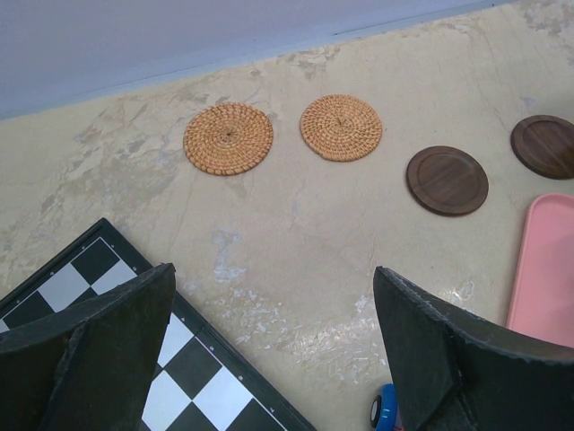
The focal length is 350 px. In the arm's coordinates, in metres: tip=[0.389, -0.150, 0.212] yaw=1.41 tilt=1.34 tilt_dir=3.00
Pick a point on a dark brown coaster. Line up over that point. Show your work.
Dark brown coaster: pixel (447, 181)
Where the gripper would land: (290, 345)
Offset right in the picture ~ 0.173 m
Offset up in the picture ~ 0.170 m
Picture right, in the arm's axes = (cos(yaw), sin(yaw)) = (cos(1.41), sin(1.41)) = (0.160, 0.987)
Picture up, in the arm's axes = (-sin(yaw), cos(yaw)) = (-0.987, 0.160)
Move = offset right * picture right + offset up * picture up = 0.173 * (0.160, 0.987) + 0.170 * (-0.987, 0.160) = (-0.140, 0.198) m
New position = tip + move = (0.389, -0.150) + (-0.140, 0.198) = (0.249, 0.048) m
Length of the move = sqrt((-0.140)**2 + 0.198**2) = 0.242 m
Lined up before moving (within 0.02 m)? 0.242 >= 0.02, so no
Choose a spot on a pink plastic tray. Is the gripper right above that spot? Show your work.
Pink plastic tray: pixel (541, 313)
Where the gripper would land: (290, 345)
Offset right in the picture ~ 0.237 m
Offset up in the picture ~ 0.026 m
Picture right, in the arm's axes = (cos(yaw), sin(yaw)) = (cos(1.41), sin(1.41)) = (0.160, 0.987)
Picture up, in the arm's axes = (-sin(yaw), cos(yaw)) = (-0.987, 0.160)
Move = offset right * picture right + offset up * picture up = 0.237 * (0.160, 0.987) + 0.026 * (-0.987, 0.160) = (0.012, 0.238) m
New position = tip + move = (0.389, -0.150) + (0.012, 0.238) = (0.401, 0.088) m
Length of the move = sqrt(0.012**2 + 0.238**2) = 0.238 m
Lined up (within 0.02 m)? 0.238 >= 0.02, so no
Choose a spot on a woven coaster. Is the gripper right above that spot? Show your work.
Woven coaster: pixel (228, 138)
Where the gripper would land: (290, 345)
Offset right in the picture ~ -0.075 m
Offset up in the picture ~ 0.233 m
Picture right, in the arm's axes = (cos(yaw), sin(yaw)) = (cos(1.41), sin(1.41)) = (0.160, 0.987)
Picture up, in the arm's axes = (-sin(yaw), cos(yaw)) = (-0.987, 0.160)
Move = offset right * picture right + offset up * picture up = -0.075 * (0.160, 0.987) + 0.233 * (-0.987, 0.160) = (-0.242, -0.037) m
New position = tip + move = (0.389, -0.150) + (-0.242, -0.037) = (0.147, -0.187) m
Length of the move = sqrt((-0.242)**2 + (-0.037)**2) = 0.245 m
Lined up (within 0.02 m)? 0.245 >= 0.02, so no
